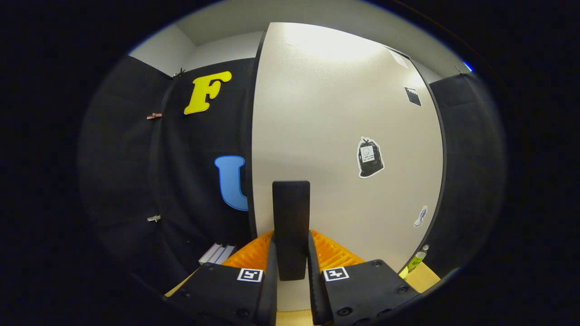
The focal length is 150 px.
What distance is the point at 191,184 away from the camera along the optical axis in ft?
2.005

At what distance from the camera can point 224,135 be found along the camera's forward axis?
2.043 ft

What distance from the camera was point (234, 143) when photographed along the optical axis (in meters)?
0.626

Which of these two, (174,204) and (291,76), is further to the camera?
(174,204)

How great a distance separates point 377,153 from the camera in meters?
0.155

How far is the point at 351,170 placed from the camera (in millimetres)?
153

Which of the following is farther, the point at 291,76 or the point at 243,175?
the point at 243,175

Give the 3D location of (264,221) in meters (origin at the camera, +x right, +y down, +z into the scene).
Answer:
(-0.029, 0.062, 0.142)

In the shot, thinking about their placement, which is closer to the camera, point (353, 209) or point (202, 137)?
point (353, 209)

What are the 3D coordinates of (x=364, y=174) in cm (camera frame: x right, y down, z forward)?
(8.0, 0.8, 15.5)

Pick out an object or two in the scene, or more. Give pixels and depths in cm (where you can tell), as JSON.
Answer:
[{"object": "greenish bottle", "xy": [416, 261]}, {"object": "pale shoe cabinet door", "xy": [335, 136], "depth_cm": 15.0}]

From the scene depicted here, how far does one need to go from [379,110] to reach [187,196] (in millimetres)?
826

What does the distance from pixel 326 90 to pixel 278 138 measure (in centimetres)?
8.9

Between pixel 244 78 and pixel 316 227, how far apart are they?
2.673ft

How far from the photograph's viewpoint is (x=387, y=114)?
6.14 inches

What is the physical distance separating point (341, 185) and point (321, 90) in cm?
12.6

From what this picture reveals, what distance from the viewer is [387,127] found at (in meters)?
0.156

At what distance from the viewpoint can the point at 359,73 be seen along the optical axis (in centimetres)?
15.1
